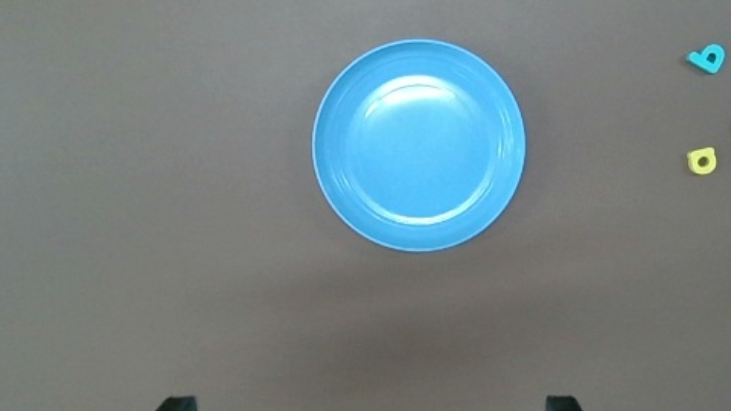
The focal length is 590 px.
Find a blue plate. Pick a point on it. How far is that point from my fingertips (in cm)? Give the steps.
Where the fingertips would meet: at (372, 409), depth ≈ 16.4 cm
Blue plate: at (421, 146), depth ≈ 56.6 cm
Ahead = object depth - fingertip depth = 56.6 - 16.4 = 40.2 cm
Right of the fingertips ≈ 2.1 cm
Down from the fingertips ≈ -10.0 cm
Distance = √(ahead² + right² + down²) = √(40.2² + 2.1² + (-10.0)²) = 41.5 cm
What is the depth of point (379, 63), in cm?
55.0
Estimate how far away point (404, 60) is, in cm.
55.1
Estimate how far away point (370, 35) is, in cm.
56.0
